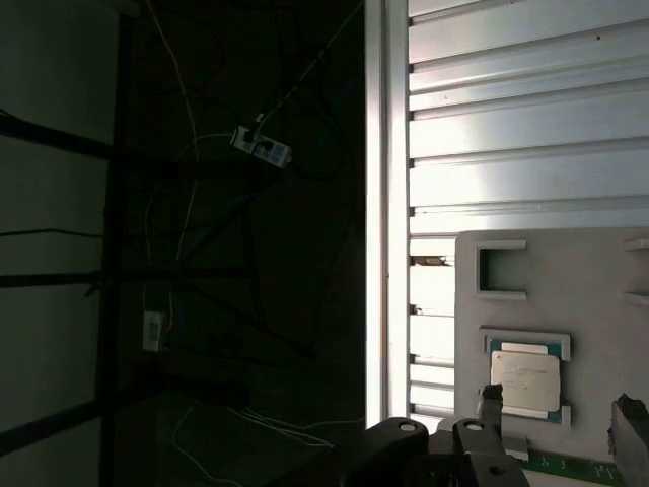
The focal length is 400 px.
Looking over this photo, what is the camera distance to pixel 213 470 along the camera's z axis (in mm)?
1250

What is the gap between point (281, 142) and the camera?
3.888ft

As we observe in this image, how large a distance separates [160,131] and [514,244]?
134.0 cm

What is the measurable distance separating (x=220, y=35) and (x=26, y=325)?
107.8 centimetres

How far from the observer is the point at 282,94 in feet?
3.919

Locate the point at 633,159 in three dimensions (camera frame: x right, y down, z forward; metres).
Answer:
(0.201, -0.059, 0.257)

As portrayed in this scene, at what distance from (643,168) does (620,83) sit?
57 millimetres

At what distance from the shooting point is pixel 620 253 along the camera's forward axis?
0.247 meters

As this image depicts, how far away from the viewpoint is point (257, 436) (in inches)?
47.02

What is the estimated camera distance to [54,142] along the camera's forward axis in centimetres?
124.9

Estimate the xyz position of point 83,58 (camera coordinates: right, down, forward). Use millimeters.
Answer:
(-808, -653, 1345)

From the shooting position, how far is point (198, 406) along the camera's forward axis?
4.159ft

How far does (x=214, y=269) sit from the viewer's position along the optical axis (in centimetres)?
125.2

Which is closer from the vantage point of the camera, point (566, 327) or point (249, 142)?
point (566, 327)

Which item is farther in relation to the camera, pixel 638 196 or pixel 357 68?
pixel 357 68

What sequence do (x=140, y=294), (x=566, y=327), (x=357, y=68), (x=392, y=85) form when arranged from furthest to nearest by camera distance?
(x=140, y=294) → (x=357, y=68) → (x=392, y=85) → (x=566, y=327)

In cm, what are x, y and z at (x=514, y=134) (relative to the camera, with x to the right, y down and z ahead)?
(13.3, -8.1, 27.6)

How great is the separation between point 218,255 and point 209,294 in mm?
128

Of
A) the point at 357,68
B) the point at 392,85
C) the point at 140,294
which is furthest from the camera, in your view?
the point at 140,294

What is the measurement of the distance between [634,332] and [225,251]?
1114mm

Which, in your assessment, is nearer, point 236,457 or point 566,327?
point 566,327

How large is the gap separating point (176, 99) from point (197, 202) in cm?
35.9

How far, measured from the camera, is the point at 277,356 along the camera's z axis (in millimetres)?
1177
